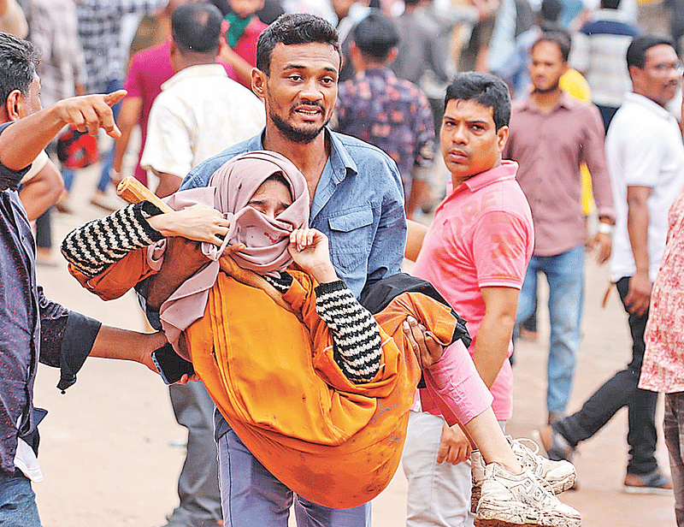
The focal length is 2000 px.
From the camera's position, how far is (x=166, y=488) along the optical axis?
1011 centimetres

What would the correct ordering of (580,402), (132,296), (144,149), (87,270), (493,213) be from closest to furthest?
(87,270), (493,213), (144,149), (580,402), (132,296)

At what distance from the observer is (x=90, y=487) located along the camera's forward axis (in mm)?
9891

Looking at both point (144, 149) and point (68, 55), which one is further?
point (68, 55)

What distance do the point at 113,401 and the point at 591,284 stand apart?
370 inches

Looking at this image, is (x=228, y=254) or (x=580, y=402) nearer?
(x=228, y=254)

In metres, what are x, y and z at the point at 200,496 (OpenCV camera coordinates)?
(-0.62, 1.02, 8.76)

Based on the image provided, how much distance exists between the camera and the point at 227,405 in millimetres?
5195

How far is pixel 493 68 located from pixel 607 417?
1330 centimetres

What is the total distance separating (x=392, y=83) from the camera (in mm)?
12922

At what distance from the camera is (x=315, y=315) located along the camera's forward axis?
5.25 meters

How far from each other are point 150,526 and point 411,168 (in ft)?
17.0

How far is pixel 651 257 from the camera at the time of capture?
36.2 ft

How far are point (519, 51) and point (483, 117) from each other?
1478 centimetres

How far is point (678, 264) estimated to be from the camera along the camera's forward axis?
282 inches

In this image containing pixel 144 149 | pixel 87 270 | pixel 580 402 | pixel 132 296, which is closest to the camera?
pixel 87 270

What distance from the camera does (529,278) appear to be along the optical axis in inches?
476

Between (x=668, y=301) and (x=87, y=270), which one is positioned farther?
(x=668, y=301)

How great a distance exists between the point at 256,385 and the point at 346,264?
73 cm

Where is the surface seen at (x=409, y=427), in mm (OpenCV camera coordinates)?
(239, 584, 7137)

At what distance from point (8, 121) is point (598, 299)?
14847mm

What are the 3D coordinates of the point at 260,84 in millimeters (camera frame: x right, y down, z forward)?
(-243, -533, 5953)

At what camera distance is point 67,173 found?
20.0 metres
